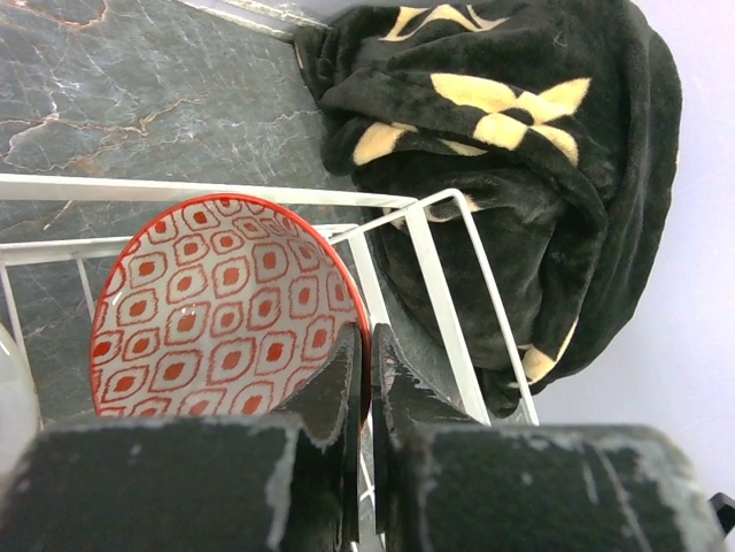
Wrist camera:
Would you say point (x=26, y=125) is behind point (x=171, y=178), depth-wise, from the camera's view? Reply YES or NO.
NO.
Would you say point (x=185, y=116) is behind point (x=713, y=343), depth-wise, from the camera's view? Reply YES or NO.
NO.
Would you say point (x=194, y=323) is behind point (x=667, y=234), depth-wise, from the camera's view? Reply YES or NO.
NO.
